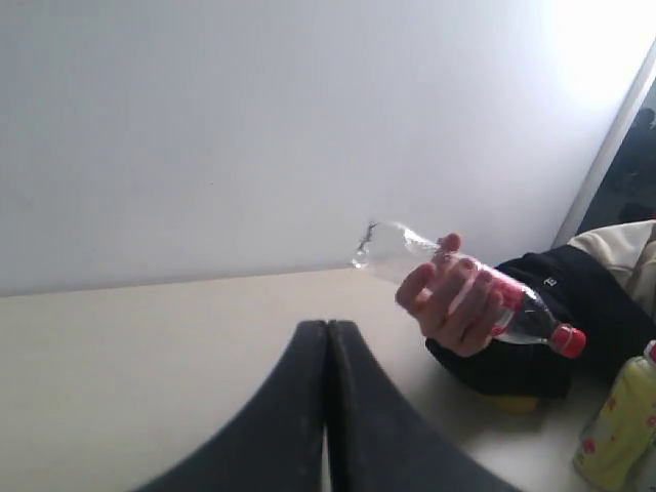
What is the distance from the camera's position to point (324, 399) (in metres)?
0.096

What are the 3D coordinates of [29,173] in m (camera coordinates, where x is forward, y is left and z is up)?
(0.604, 0.352, 0.059)

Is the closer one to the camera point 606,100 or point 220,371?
point 220,371

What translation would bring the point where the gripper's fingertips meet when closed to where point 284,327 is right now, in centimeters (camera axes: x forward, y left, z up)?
(65.1, 6.5, -12.7)

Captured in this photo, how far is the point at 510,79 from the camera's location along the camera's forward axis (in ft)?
3.414

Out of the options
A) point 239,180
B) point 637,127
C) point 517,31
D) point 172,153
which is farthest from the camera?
point 637,127

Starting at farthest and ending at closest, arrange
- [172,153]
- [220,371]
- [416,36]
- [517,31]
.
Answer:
[517,31] → [416,36] → [172,153] → [220,371]

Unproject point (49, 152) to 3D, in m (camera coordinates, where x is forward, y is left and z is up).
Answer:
(0.605, 0.328, 0.084)

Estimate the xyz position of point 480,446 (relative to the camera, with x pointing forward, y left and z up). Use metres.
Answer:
(0.657, -0.199, -0.288)

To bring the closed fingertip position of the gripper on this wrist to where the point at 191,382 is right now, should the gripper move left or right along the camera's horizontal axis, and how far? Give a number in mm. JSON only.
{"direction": "left", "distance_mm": 164}

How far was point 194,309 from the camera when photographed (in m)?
0.746

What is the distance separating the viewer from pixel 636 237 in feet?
2.985

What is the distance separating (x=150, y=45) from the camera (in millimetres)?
607

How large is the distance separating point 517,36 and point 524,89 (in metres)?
0.138

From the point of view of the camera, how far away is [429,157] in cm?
101.6

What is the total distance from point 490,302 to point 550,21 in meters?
0.826

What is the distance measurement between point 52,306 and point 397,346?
1.639 feet

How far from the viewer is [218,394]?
60.7 cm

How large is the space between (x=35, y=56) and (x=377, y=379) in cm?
59.3

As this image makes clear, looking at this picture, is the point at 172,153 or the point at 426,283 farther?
the point at 172,153

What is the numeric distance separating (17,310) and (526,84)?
1.006 m

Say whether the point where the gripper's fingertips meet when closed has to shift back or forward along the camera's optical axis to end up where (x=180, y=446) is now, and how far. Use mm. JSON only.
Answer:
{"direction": "forward", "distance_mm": 406}

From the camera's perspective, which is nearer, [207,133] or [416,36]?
[207,133]

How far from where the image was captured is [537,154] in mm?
1250

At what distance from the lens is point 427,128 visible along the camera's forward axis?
96.9 cm

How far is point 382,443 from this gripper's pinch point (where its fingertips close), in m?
0.051
